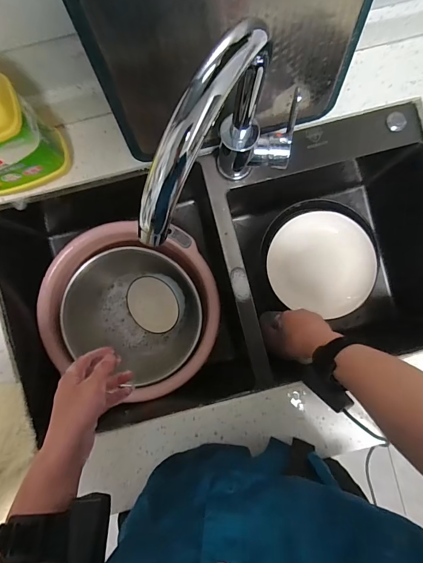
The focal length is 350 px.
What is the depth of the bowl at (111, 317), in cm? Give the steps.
Endpoints: (60, 316), (202, 316)
Actual size ≈ 26.4 cm
Apparent size = 202 - 60 = 142 px
Distance = focal length · actual size / apparent size = 350 · 26.4 / 142 = 65.1 cm
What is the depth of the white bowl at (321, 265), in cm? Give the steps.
Endpoints: (266, 265), (377, 265)
Actual size ≈ 19.4 cm
Apparent size = 377 - 266 = 111 px
Distance = focal length · actual size / apparent size = 350 · 19.4 / 111 = 61.2 cm
